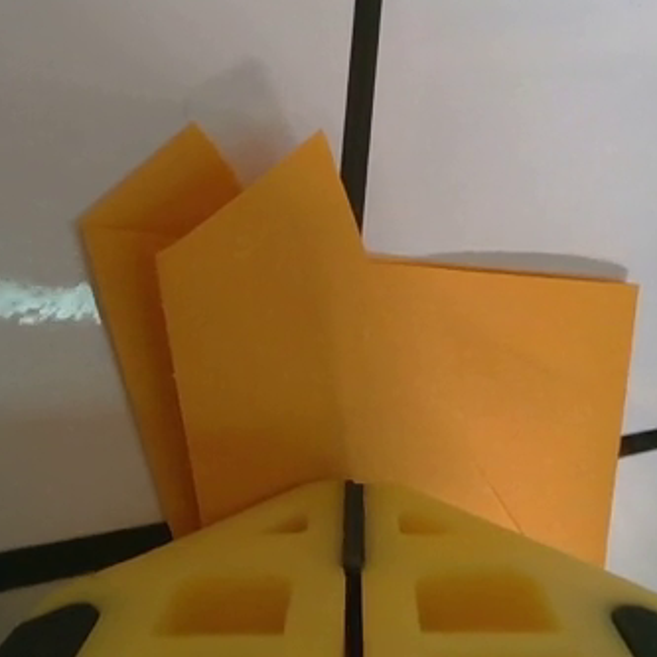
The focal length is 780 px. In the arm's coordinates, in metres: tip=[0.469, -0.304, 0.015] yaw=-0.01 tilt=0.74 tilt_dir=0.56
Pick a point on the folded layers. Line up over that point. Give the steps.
Folded layers: pixel (387, 360)
Where the gripper would land: (340, 511)
Offset right in the picture ≈ 0.005 m
Offset up in the picture ≈ 0.019 m
Picture right, in the arm's axes = (cos(yaw), sin(yaw)) = (cos(-0.01), sin(-0.01)) = (1.000, -0.010)
Picture up, in the arm's axes = (-sin(yaw), cos(yaw)) = (0.010, 1.000)
Move = offset right × picture right + offset up × picture up = 0.005 × (1.000, -0.010) + 0.019 × (0.010, 1.000) = (0.005, 0.019) m
Target = tip + move = (0.469, -0.304) + (0.005, 0.019) = (0.474, -0.285) m
Distance to move = √(0.005² + 0.019²) = 0.01965 m
Lined up to begin with (within 0.02 m)? 0.01965 < 0.02, so yes
